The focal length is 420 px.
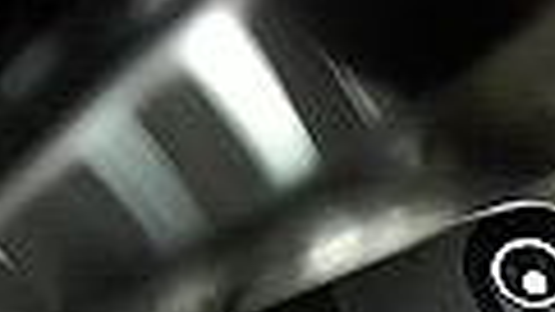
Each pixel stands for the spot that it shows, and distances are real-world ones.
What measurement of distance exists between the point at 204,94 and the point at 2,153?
0.050 metres

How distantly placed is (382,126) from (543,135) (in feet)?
0.102

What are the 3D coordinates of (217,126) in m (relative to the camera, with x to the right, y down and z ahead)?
(-0.009, -0.005, 0.068)

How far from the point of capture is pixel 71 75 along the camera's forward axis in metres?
0.082

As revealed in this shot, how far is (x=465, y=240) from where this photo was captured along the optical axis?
0.327 meters

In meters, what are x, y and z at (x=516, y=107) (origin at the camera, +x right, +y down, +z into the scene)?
(0.038, -0.008, 0.064)

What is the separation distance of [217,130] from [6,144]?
0.162 ft

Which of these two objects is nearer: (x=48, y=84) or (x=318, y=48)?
(x=318, y=48)

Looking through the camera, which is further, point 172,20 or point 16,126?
point 16,126

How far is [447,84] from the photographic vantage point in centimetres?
6.1

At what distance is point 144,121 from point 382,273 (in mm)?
337

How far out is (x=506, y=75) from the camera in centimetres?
5.9

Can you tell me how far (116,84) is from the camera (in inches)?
2.86

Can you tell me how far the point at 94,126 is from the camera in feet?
0.245

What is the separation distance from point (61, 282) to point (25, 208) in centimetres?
2.2

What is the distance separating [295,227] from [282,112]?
0.030 meters

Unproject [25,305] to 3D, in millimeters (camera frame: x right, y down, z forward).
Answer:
(-60, 36, 104)

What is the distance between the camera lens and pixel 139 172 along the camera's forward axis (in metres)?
0.074

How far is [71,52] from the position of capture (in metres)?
0.087

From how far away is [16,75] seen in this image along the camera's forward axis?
0.104m

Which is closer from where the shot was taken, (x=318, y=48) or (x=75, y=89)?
(x=318, y=48)
